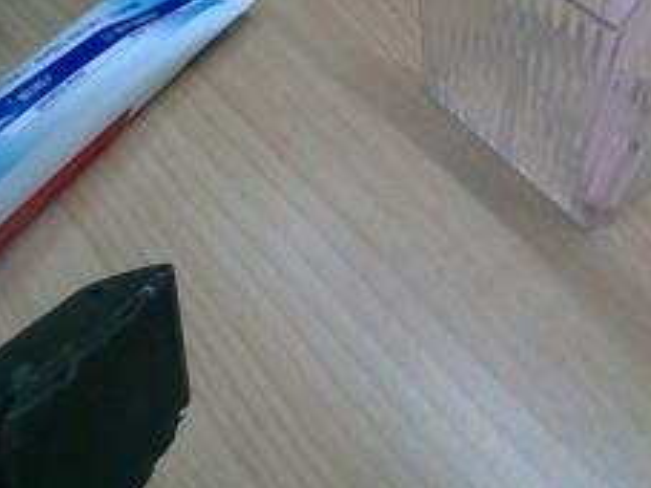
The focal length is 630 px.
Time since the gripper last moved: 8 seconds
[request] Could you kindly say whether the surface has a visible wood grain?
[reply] Yes, it does.
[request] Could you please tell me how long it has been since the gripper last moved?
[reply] It has been 8 seconds since the gripper last moved.
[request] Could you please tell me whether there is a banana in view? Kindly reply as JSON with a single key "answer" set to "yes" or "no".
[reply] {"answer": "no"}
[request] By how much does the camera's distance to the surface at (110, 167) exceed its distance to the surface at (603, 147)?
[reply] about 3.0 inches
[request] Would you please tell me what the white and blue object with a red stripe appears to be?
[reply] It appears to be a tube, like one for toothpaste.
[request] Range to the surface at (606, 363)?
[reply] about 7.6 inches
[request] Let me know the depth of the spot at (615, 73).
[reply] about 6.3 inches
